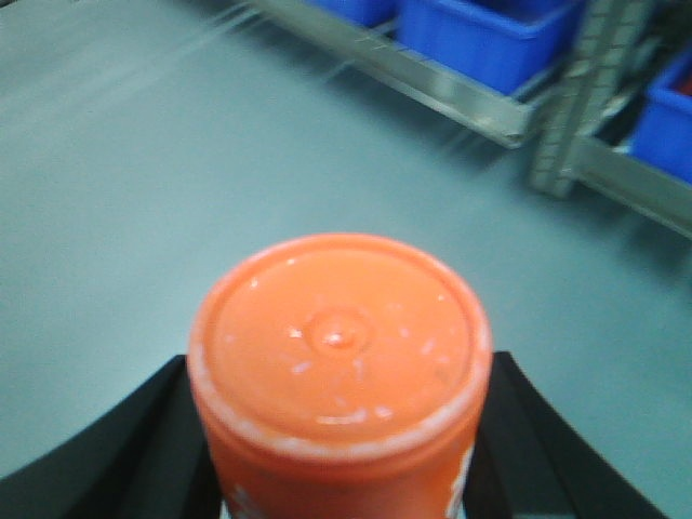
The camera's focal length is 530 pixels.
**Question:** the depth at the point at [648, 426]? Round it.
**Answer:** 1.2 m

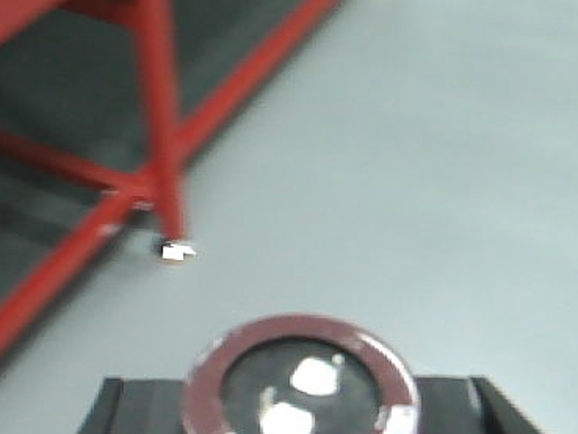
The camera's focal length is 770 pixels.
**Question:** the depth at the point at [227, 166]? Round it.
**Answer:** 1.8 m

